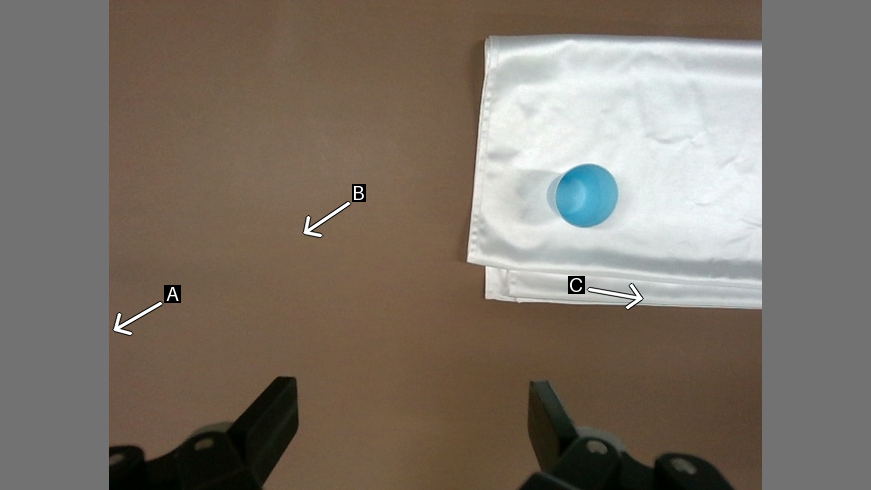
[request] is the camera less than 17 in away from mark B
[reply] No.
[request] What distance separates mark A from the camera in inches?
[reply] 23.6
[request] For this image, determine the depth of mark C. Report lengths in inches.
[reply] 22.1
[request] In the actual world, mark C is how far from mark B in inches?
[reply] 19.3
